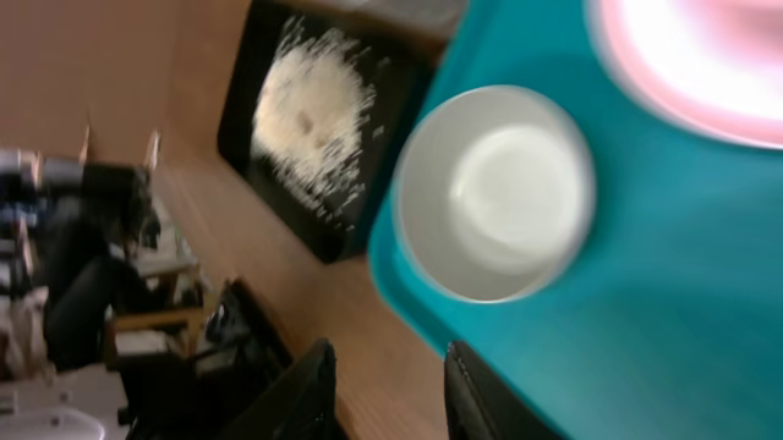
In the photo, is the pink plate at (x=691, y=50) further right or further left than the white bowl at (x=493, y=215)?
right
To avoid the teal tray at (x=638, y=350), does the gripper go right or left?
left
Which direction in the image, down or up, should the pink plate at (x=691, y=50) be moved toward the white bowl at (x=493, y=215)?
down
